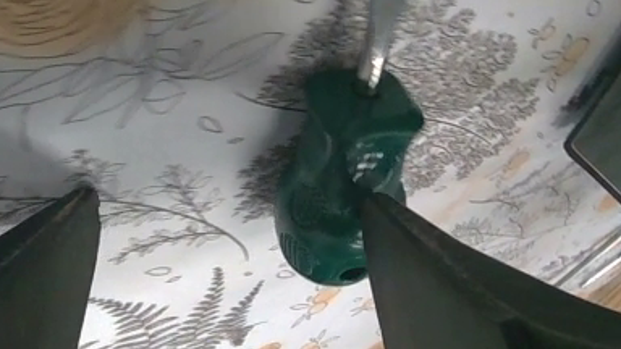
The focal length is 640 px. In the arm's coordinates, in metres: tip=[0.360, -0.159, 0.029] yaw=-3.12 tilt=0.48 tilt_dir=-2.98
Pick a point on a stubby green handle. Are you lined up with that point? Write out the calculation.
Stubby green handle: at (354, 138)
Going straight down, the gripper lands at: (199, 160)
Offset right in the image: about 0.028 m
Offset up in the image: about 0.016 m
Image right, in the arm's axes = (cos(yaw), sin(yaw)) = (cos(-3.12), sin(-3.12)) = (-1.000, -0.022)
Image up, in the arm's axes = (-sin(yaw), cos(yaw)) = (0.022, -1.000)
Move = offset right * image right + offset up * image up = 0.028 * (-1.000, -0.022) + 0.016 * (0.022, -1.000) = (-0.028, -0.017) m
Goal = tip + move = (0.360, -0.159) + (-0.028, -0.017) = (0.332, -0.176) m
Length of the move = sqrt((-0.028)^2 + (-0.017)^2) = 0.033 m
Lined up (within 0.02 m)? 0.033 >= 0.02, so no
